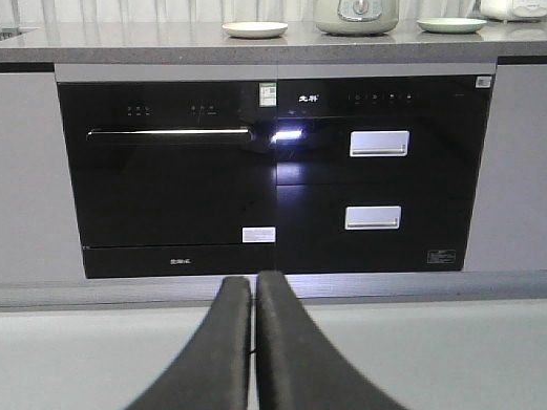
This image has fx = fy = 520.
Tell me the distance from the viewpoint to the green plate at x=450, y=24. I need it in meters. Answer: 1.48 meters
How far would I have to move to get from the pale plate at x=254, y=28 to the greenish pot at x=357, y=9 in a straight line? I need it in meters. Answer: 0.32 meters
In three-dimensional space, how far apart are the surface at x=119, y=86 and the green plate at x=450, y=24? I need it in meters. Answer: 0.94 meters
